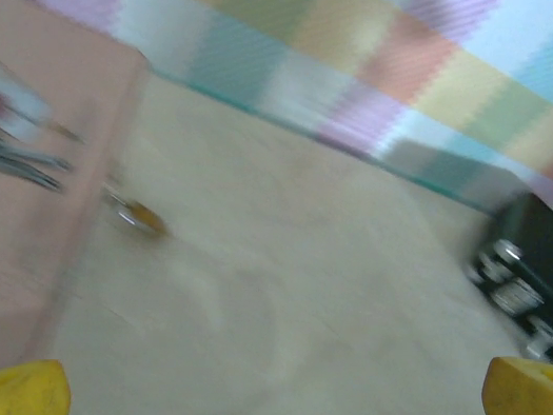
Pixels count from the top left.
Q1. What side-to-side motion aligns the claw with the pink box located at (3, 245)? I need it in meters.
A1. left 0.111 m

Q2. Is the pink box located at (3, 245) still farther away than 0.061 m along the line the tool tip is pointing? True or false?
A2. true

